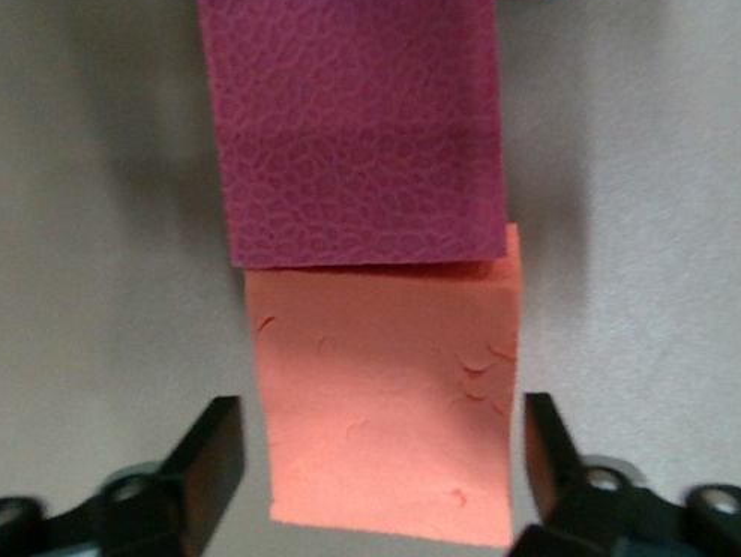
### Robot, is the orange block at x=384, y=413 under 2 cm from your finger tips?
No

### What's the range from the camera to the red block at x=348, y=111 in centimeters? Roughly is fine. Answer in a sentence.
The red block at x=348, y=111 has a depth from the camera of 12 cm.

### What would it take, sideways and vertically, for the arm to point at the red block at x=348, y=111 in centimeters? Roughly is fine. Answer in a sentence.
Relative to where the gripper currently aims, the red block at x=348, y=111 lies 1 cm to the left and 8 cm up.

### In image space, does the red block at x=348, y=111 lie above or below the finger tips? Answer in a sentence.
In the picture, the red block at x=348, y=111 is above the finger tips.

